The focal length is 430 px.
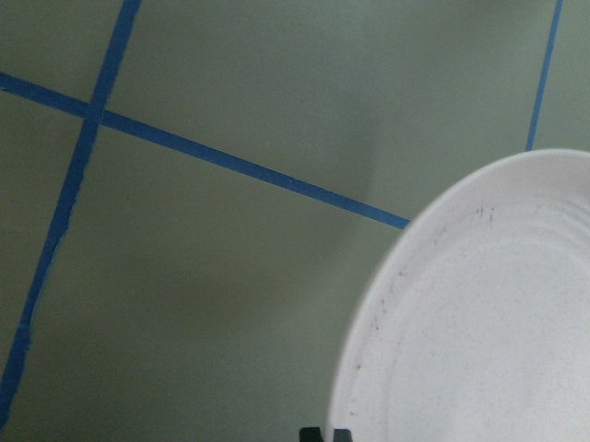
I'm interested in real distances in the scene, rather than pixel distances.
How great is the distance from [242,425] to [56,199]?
20.8 centimetres

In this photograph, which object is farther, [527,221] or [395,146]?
[395,146]

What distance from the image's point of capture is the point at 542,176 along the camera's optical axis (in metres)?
0.19

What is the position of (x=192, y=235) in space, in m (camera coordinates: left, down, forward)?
(0.072, 0.008, 0.301)

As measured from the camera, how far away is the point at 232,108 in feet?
1.01

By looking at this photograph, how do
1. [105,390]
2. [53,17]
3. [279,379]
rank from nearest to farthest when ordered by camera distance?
[53,17], [105,390], [279,379]

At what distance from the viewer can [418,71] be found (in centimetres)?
38.1

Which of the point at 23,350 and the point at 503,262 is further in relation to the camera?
the point at 23,350

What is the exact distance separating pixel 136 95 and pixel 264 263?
0.15m

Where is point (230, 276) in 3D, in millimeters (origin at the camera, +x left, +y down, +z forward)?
(47, 39, 314)

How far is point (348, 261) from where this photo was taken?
0.36 meters

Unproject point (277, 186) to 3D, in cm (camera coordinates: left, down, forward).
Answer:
(1.4, -2.8, 32.7)

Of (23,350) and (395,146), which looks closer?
(23,350)

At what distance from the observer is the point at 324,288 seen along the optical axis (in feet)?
1.15

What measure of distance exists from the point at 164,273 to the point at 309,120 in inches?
6.24

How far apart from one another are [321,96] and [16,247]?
23.5cm

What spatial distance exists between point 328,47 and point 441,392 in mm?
266

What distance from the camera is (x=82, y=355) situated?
27.4 cm

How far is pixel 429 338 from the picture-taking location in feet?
0.62

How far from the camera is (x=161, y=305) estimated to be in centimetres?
29.4

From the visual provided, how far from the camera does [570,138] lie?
481 millimetres

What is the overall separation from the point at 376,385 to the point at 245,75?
9.10 inches

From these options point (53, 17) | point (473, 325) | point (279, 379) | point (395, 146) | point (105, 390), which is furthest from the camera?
point (395, 146)
